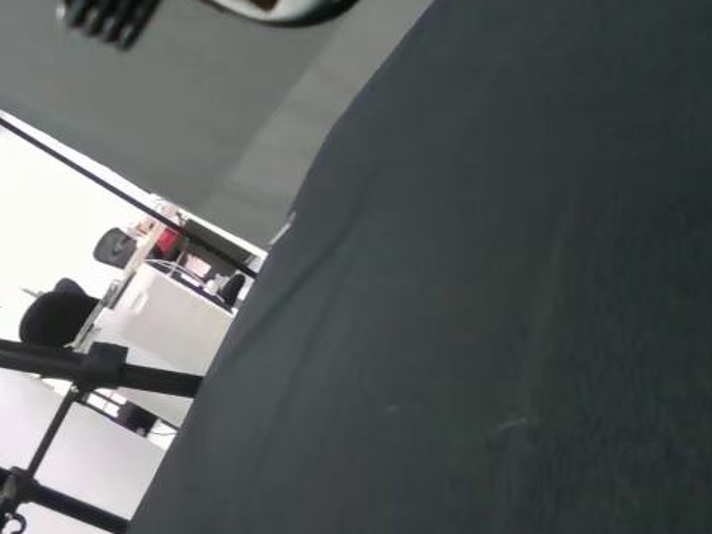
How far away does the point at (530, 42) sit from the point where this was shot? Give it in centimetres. Roughly 45.4 cm
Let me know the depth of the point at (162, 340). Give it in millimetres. Roughly 2582 mm
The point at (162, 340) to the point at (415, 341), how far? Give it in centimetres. Roughly 230.5 cm
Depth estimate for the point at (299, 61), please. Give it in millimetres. Roughly 2042 mm
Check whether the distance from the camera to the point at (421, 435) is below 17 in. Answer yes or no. Yes
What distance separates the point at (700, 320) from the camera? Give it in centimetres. Roughly 20.0 cm
